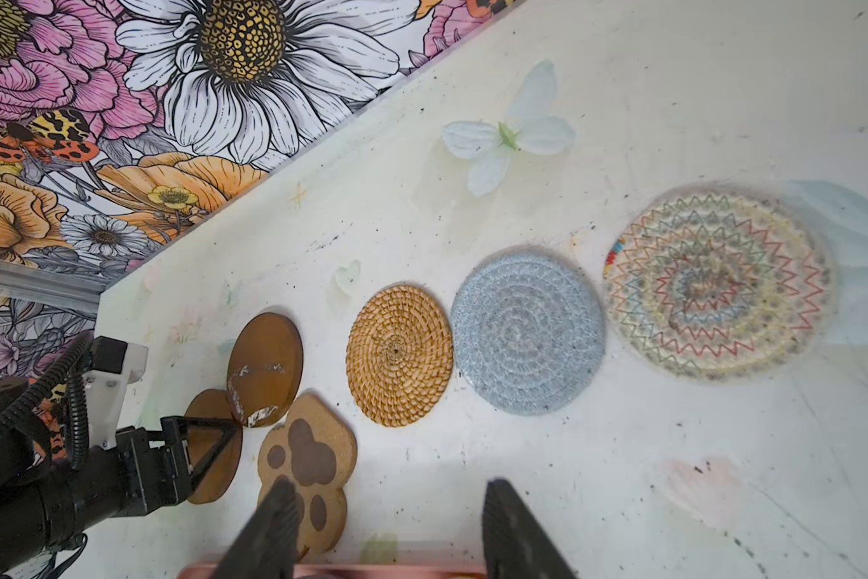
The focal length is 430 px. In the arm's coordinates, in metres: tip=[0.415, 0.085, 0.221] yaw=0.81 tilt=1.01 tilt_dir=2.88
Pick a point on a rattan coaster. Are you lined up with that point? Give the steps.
Rattan coaster: at (398, 349)
Where the gripper would land if lowered vertically: (600, 459)
Error right in the image ≈ -0.142 m
Error up in the image ≈ 0.075 m
Image right, in the arm's axes = (cos(yaw), sin(yaw)) = (cos(0.81), sin(0.81)) = (0.689, 0.724)
Image up, in the arm's axes = (-sin(yaw), cos(yaw)) = (-0.724, 0.689)
Move = error right * image right + error up * image up = -0.142 * (0.689, 0.724) + 0.075 * (-0.724, 0.689) = (-0.152, -0.051) m
Goal = tip + move = (0.415, 0.085) + (-0.152, -0.051) = (0.263, 0.034) m
Length of the move = sqrt((-0.152)^2 + (-0.051)^2) = 0.160 m
Lined up (within 0.02 m)? 0.160 >= 0.02, so no
